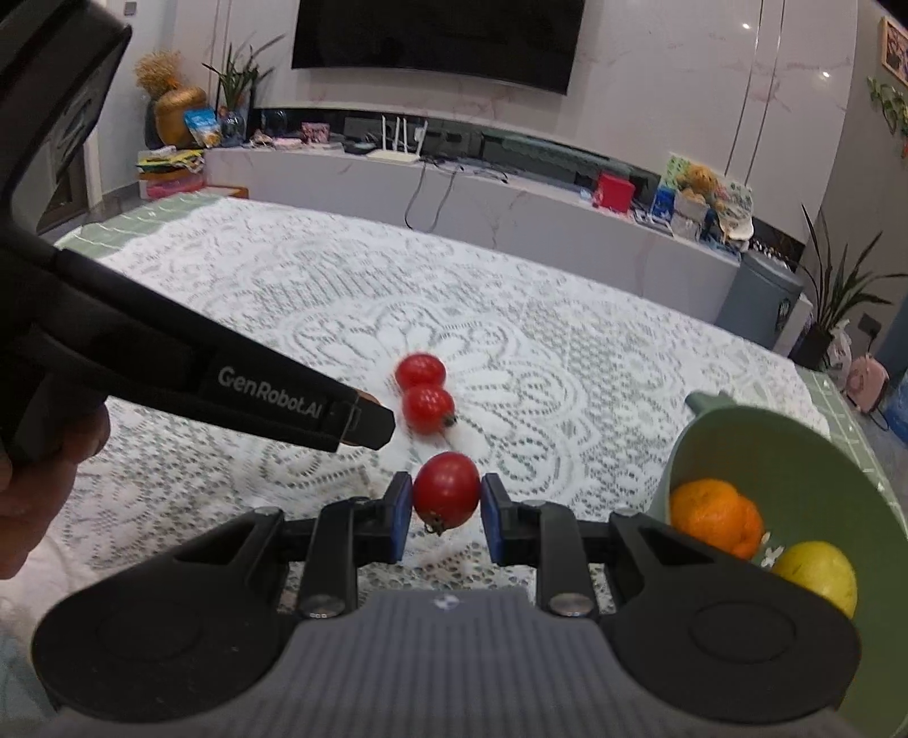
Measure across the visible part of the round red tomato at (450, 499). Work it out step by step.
True span ≈ 2.5 cm
Endpoints: (430, 459), (463, 523)
Apparent span = sqrt((463 - 430)^2 + (523 - 459)^2) = 72 px
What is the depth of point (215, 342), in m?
0.071
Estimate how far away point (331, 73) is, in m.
1.511
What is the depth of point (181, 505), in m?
0.185
